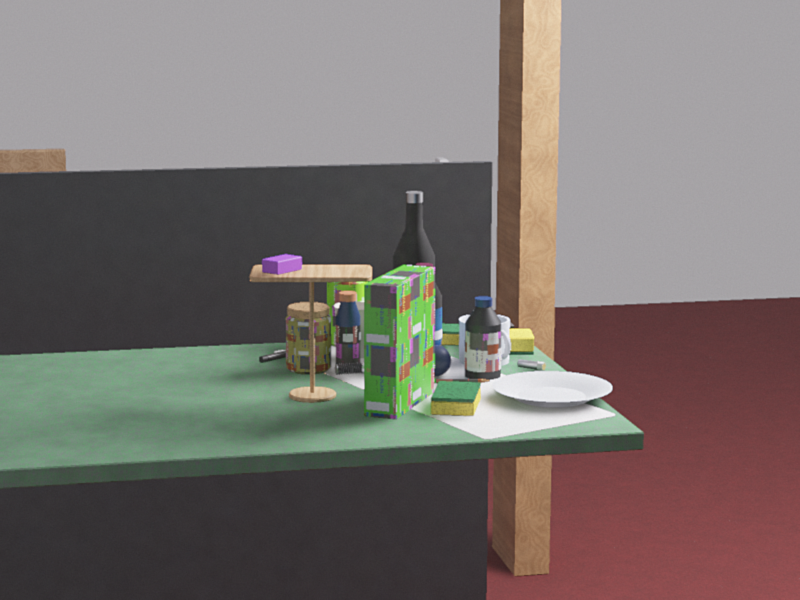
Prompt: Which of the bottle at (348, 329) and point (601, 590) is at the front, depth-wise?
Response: The bottle at (348, 329).

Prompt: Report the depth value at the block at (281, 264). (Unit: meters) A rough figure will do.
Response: About 2.8 m.

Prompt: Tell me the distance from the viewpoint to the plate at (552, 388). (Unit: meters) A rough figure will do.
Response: About 2.9 m.

